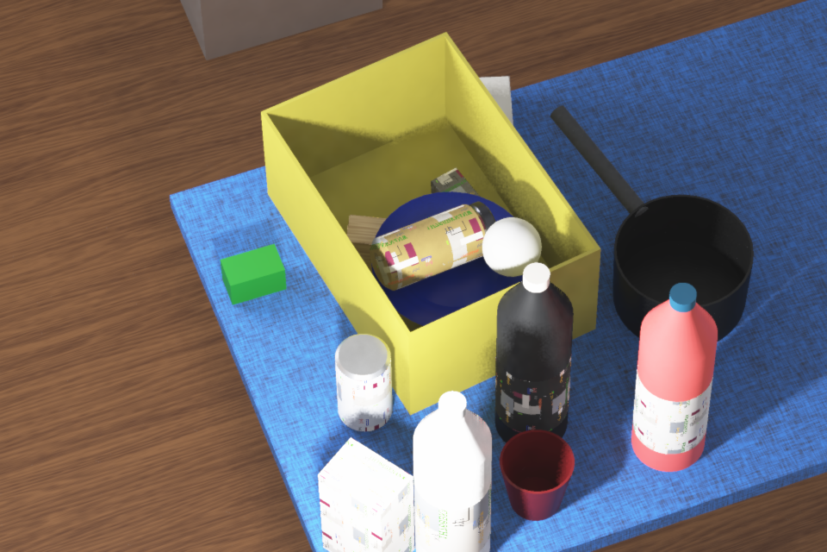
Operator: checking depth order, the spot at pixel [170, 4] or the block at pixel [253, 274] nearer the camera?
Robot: The block at pixel [253, 274].
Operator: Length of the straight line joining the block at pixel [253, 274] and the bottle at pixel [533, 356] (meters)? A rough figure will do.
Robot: ~0.4 m.
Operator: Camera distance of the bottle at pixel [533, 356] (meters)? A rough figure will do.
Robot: ~3.6 m.
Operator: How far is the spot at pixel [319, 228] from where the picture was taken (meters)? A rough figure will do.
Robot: ~3.8 m.
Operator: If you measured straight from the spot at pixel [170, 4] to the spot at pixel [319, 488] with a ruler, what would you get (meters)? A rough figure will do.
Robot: ~1.9 m.
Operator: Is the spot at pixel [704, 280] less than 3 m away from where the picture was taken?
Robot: No.
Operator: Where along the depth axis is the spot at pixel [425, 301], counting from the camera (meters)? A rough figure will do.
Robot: ~3.8 m.
